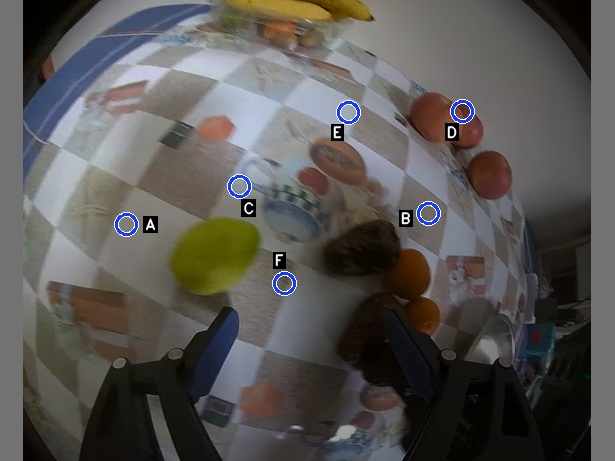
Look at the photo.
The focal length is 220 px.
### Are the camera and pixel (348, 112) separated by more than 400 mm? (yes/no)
No.

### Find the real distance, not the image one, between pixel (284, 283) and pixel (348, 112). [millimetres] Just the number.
173

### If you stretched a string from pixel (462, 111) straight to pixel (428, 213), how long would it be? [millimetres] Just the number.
194

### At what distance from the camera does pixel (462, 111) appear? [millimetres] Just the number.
211

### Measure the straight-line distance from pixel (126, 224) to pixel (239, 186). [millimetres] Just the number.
87

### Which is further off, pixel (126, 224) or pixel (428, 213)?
pixel (428, 213)

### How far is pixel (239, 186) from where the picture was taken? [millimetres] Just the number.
140

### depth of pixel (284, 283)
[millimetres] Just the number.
140

